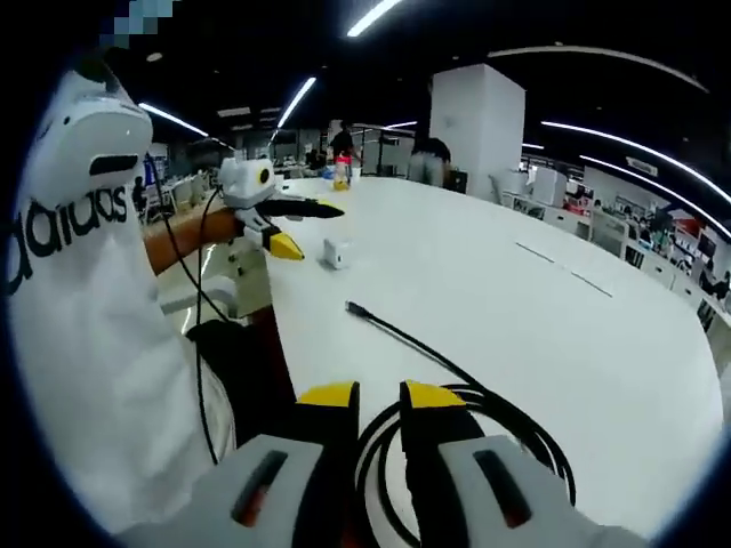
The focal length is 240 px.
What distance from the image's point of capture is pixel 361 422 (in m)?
0.149

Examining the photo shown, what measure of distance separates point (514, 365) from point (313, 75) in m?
5.175

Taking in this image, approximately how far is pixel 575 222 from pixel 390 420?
2.627 m

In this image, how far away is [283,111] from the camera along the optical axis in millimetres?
4959

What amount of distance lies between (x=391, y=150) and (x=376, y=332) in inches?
256.71

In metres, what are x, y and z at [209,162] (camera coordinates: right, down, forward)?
(-4.374, -3.009, 4.575)

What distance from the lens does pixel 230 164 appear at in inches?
10.61

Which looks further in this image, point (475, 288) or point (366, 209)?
point (366, 209)

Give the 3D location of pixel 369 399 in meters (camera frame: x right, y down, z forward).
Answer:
(-0.007, 0.092, 0.169)

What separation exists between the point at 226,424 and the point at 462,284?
0.381 meters

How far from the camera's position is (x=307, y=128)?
217.15 inches

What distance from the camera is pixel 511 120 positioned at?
2.644 m

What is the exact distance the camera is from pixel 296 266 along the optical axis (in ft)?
1.183

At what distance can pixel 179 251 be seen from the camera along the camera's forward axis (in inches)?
11.07

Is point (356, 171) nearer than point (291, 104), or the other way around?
point (356, 171)

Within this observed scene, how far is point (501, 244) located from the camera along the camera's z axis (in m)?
0.541

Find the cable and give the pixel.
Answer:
(503, 413)
